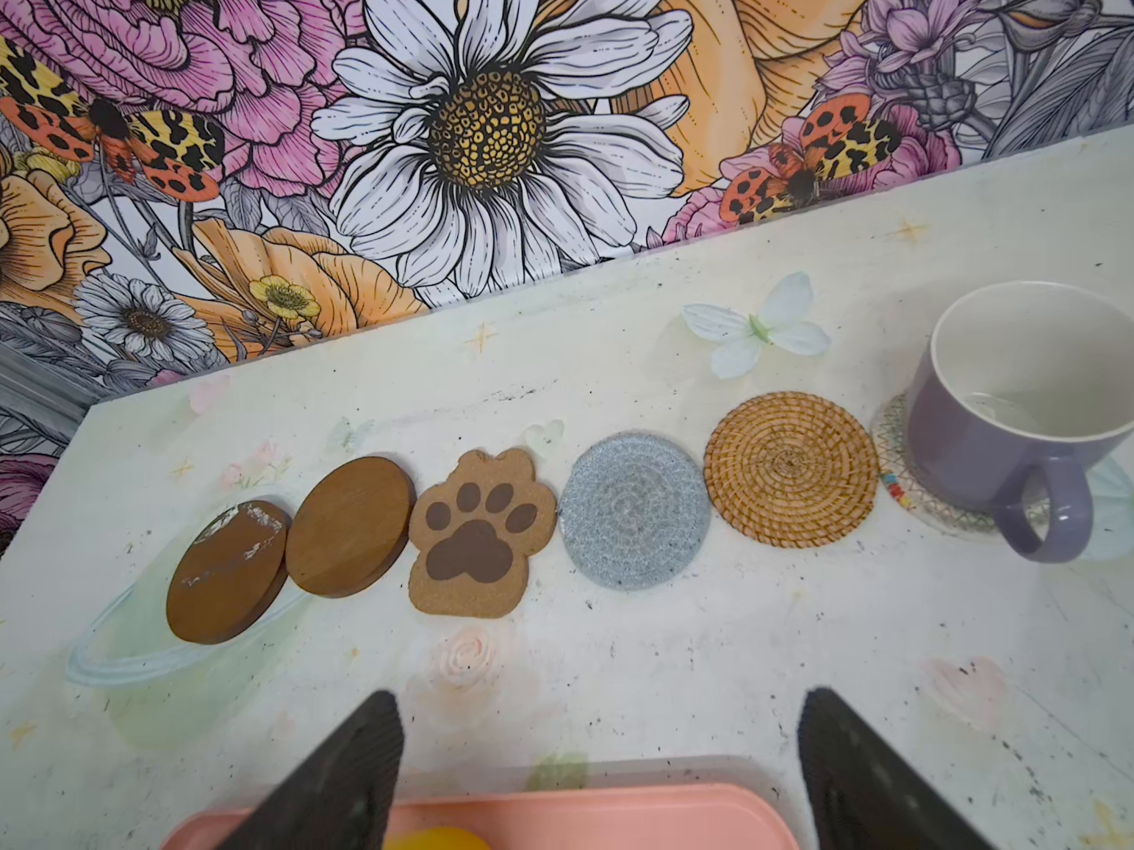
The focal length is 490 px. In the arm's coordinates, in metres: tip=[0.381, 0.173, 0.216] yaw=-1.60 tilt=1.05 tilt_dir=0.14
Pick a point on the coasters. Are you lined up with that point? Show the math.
Coasters: pixel (476, 536)
Going straight down, the gripper lands at: (702, 750)
Gap right in the picture ≈ -0.148 m
Gap up in the picture ≈ 0.126 m
Picture right, in the arm's axes = (cos(yaw), sin(yaw)) = (cos(-1.60), sin(-1.60)) = (-0.029, -1.000)
Picture up, in the arm's axes = (-sin(yaw), cos(yaw)) = (1.000, -0.029)
Move = gap right * picture right + gap up * picture up = -0.148 * (-0.029, -1.000) + 0.126 * (1.000, -0.029) = (0.130, 0.144) m
New position = tip + move = (0.381, 0.173) + (0.130, 0.144) = (0.511, 0.317) m
Length of the move = sqrt(0.130^2 + 0.144^2) = 0.194 m
Lined up (within 0.02 m)? 0.194 >= 0.02, so no
